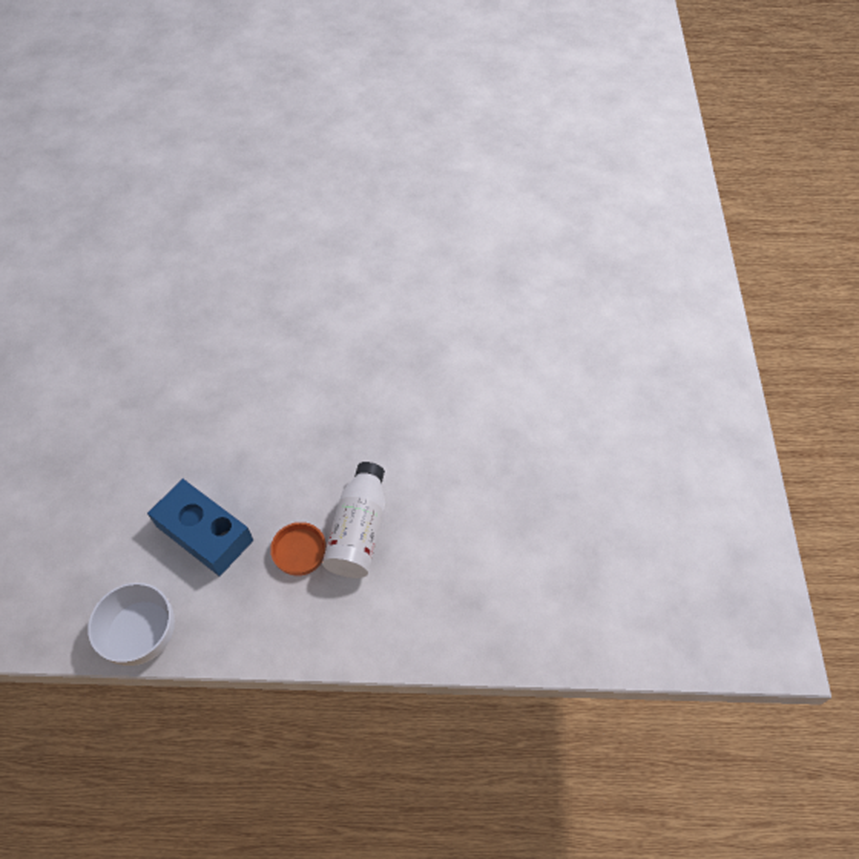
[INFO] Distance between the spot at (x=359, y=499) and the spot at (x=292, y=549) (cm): 9.2
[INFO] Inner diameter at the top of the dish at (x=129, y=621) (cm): 7.4
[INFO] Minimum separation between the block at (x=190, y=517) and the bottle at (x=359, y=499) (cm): 8.3
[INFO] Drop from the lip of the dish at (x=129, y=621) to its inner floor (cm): 3.1
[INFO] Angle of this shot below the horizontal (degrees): 58
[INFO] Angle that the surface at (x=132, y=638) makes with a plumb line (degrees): 90
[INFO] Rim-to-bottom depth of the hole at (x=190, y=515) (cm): 1.0
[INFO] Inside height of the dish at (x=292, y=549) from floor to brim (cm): 1.0
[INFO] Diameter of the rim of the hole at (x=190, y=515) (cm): 2.6
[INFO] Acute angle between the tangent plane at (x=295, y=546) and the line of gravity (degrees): 90
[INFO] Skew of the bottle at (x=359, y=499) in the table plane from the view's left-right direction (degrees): 79
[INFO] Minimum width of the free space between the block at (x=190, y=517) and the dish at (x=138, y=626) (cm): 5.0
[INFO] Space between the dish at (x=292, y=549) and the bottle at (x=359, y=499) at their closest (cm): 0.5
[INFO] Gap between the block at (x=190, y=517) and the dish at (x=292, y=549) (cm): 2.3
